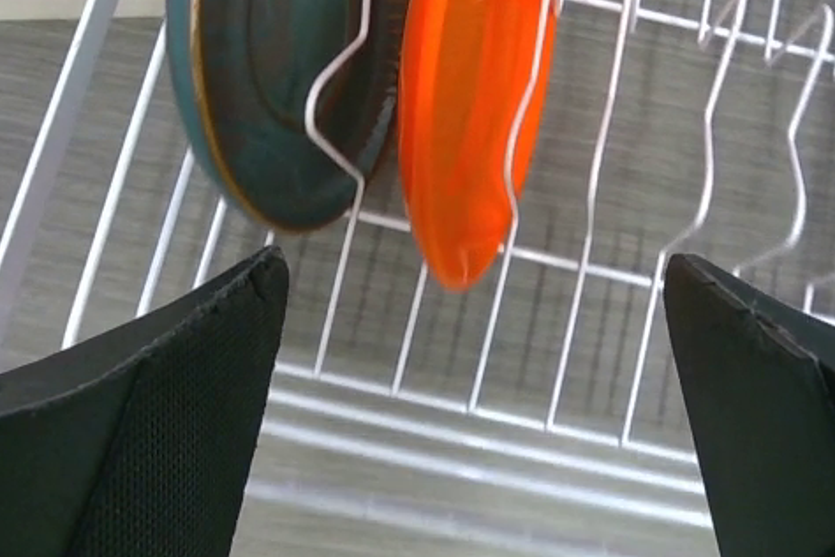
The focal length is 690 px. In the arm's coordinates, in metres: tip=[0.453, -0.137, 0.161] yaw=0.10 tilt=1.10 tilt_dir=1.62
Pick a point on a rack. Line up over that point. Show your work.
Rack: pixel (615, 459)
Where the gripper would land: (458, 304)
Offset right in the image ≈ 0.063 m
Offset up in the image ≈ -0.062 m
Image right, in the arm's axes = (cos(yaw), sin(yaw)) = (cos(0.10), sin(0.10)) = (0.995, 0.100)
Image up, in the arm's axes = (-sin(yaw), cos(yaw)) = (-0.100, 0.995)
Move = offset right · image right + offset up · image up = 0.063 · (0.995, 0.100) + (-0.062) · (-0.100, 0.995) = (0.069, -0.055) m
Target = tip + move = (0.453, -0.137) + (0.069, -0.055) = (0.522, -0.192) m
Distance to move = √(0.069² + (-0.055)²) = 0.088 m
Lined up already (within 0.02 m)? 0.088 ≥ 0.02, so no
